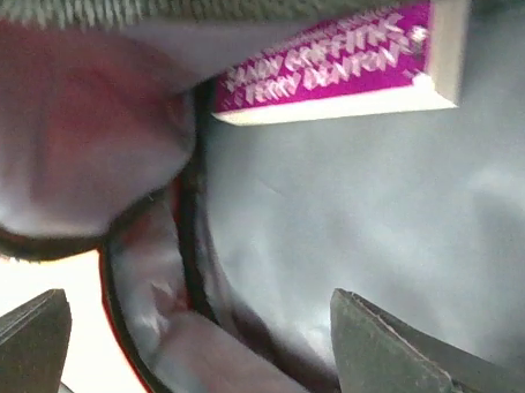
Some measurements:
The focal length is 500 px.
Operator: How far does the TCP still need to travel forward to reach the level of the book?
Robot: 11.5cm
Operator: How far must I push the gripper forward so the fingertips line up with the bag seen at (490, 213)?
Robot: 6.3cm
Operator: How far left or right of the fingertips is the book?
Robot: 8.0cm to the right
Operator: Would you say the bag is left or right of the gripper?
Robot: Right
